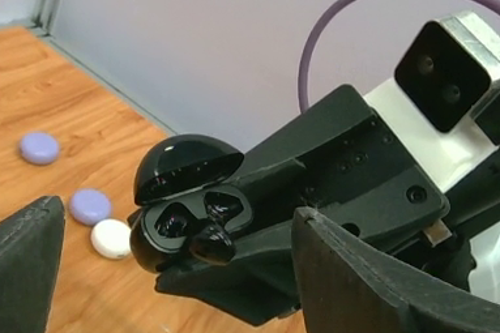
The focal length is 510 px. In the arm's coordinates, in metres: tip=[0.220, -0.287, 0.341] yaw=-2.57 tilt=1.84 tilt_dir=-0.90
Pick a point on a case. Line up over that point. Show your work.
Case: pixel (149, 240)
Spot straight below the gripper: below the image
Gap right in the image ≈ 0.001 m
Gap up in the image ≈ 0.015 m
Image right, in the arm's axes = (cos(yaw), sin(yaw)) = (cos(-2.57), sin(-2.57)) = (-0.841, -0.541)
Image up, in the arm's axes = (-sin(yaw), cos(yaw)) = (0.541, -0.841)
Move = gap right × image right + gap up × image up = 0.001 × (-0.841, -0.541) + 0.015 × (0.541, -0.841) = (0.007, -0.013) m
New position = tip + move = (0.220, -0.287) + (0.007, -0.013) = (0.227, -0.300) m
Length of the move = √(0.007² + (-0.013)²) = 0.015 m
Lined up already (within 0.02 m)? 0.015 < 0.02, so yes
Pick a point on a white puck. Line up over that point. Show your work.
White puck: pixel (112, 238)
Spot straight below the gripper: below the image
Gap right in the image ≈ 0.036 m
Gap up in the image ≈ 0.299 m
Image right, in the arm's axes = (cos(yaw), sin(yaw)) = (cos(-2.57), sin(-2.57)) = (-0.841, -0.541)
Image up, in the arm's axes = (-sin(yaw), cos(yaw)) = (0.541, -0.841)
Move = gap right × image right + gap up × image up = 0.036 × (-0.841, -0.541) + 0.299 × (0.541, -0.841) = (0.131, -0.271) m
New position = tip + move = (0.220, -0.287) + (0.131, -0.271) = (0.351, -0.558) m
Length of the move = √(0.131² + (-0.271)²) = 0.301 m
Lined up already (within 0.02 m)? 0.301 ≥ 0.02, so no
